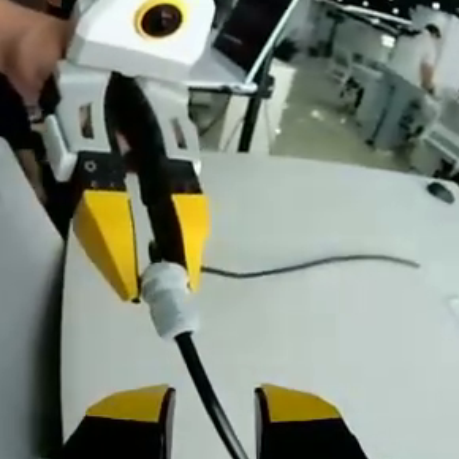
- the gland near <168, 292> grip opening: 1.9cm.
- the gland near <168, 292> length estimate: 3.2cm.
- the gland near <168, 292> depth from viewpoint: 13.4cm.
